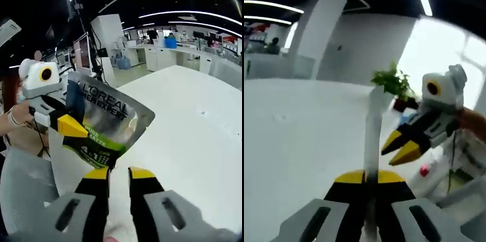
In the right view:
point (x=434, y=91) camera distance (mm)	181
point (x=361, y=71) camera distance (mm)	2598
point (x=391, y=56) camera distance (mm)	2226
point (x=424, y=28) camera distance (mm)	1743
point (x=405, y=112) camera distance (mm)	745
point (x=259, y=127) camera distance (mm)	302
